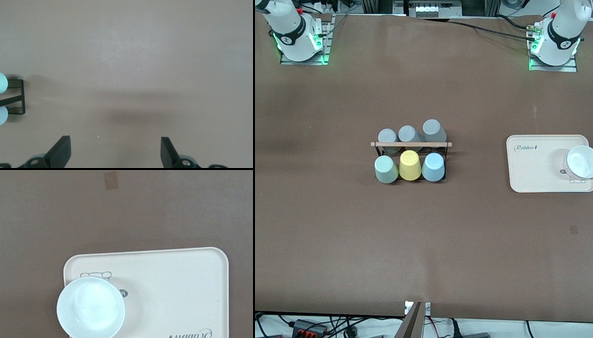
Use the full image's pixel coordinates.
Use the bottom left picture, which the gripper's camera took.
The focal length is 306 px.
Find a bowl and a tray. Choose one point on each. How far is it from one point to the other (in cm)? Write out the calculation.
Bowl: pixel (92, 310), depth ~ 57.1 cm
Tray: pixel (185, 295), depth ~ 57.8 cm
Gap across the image ~ 17.9 cm
Depth gap = 57.8 - 57.1 = 0.7 cm
Distance = sqrt(gap across the image**2 + depth gap**2) = sqrt(17.9**2 + 0.7**2) = 17.9 cm
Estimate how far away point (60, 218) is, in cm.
56.0
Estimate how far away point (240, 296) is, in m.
0.578
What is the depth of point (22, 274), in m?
0.580
